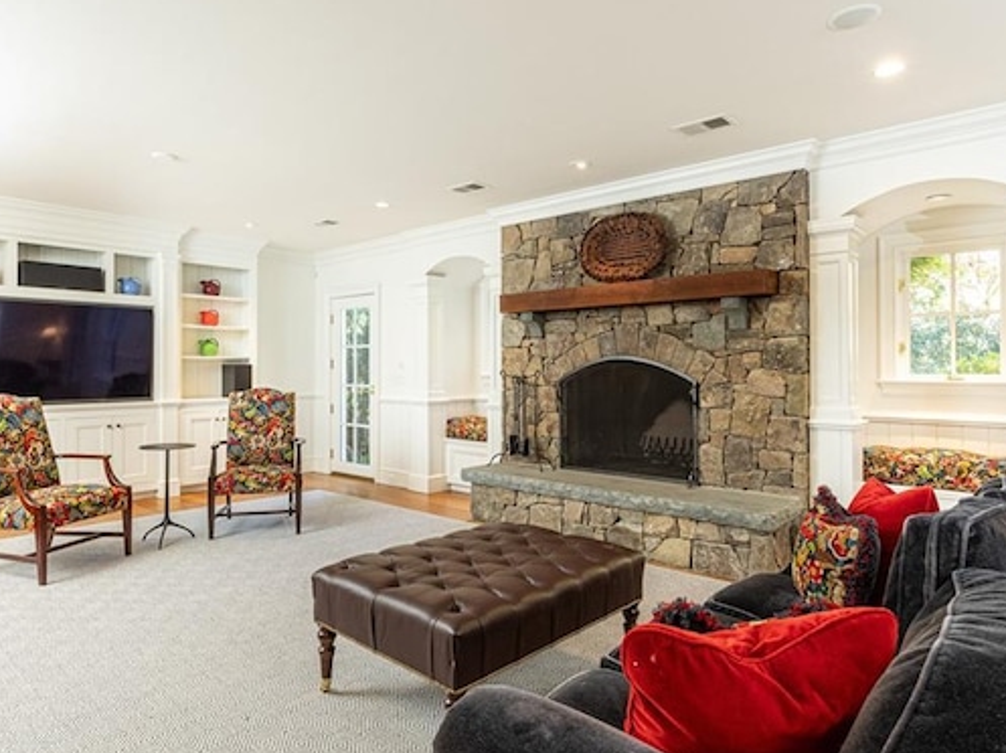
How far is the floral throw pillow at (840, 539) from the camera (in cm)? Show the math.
Edges: (827, 487), (827, 604)
True span ~ 33.2 cm
Span in pixels = 604 - 487 = 117 px
Focal length ~ 670 px
Distance = focal length * true span / span in pixels = 670 * 33.2 / 117 = 190.1 cm
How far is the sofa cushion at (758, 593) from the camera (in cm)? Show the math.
Edges: (705, 606), (794, 584)
True span ~ 29.6 cm
Span in pixels = sqrt((794 - 705)**2 + (606 - 584)**2) = 92 px
Distance = focal length * true span / span in pixels = 670 * 29.6 / 92 = 215.6 cm
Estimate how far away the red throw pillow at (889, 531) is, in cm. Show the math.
Edges: (938, 500), (876, 594)
True span ~ 34.5 cm
Span in pixels = sqrt((938 - 876)**2 + (594 - 500)**2) = 113 px
Distance = focal length * true span / span in pixels = 670 * 34.5 / 113 = 204.6 cm
